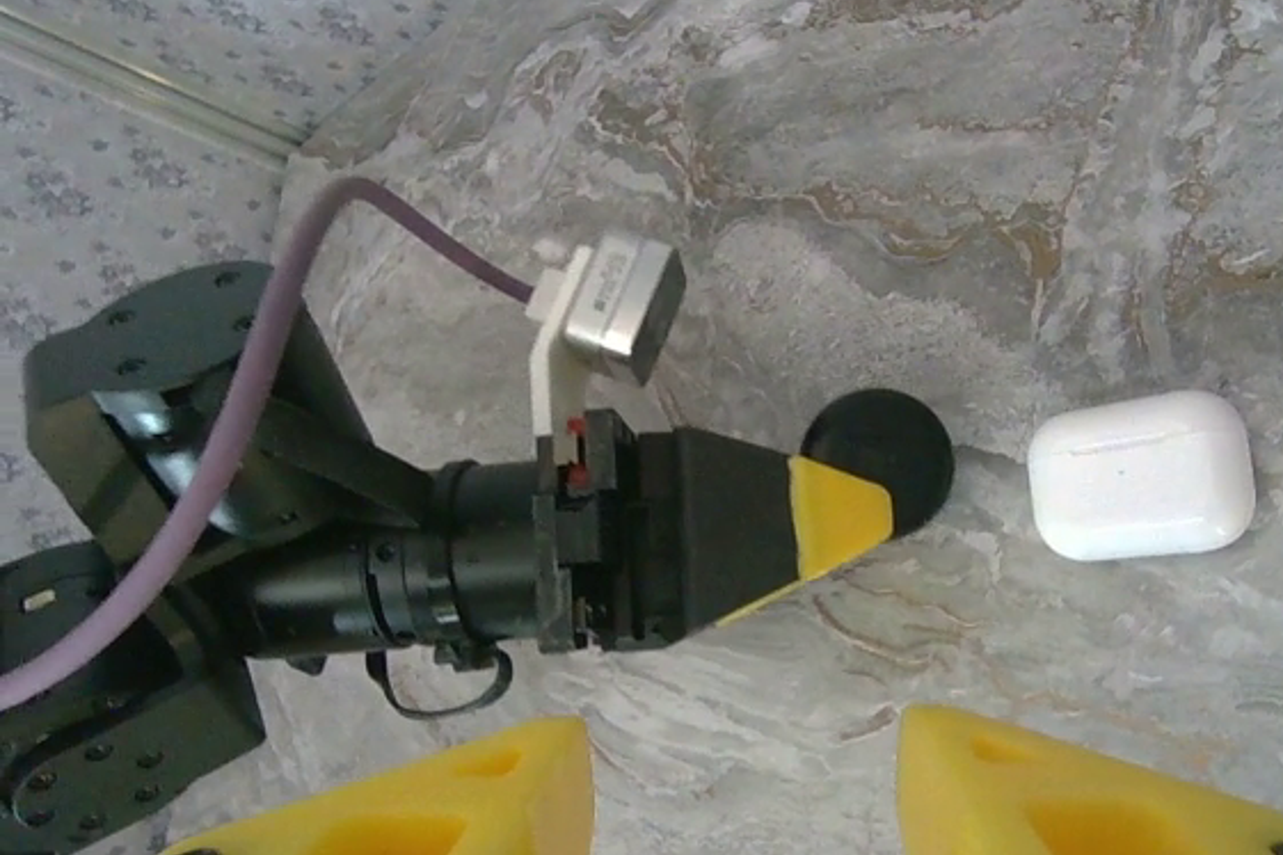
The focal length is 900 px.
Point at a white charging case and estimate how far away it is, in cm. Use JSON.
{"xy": [1140, 474], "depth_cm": 24.4}
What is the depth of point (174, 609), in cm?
21.9
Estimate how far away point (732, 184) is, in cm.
41.6
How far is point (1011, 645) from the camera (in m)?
0.278
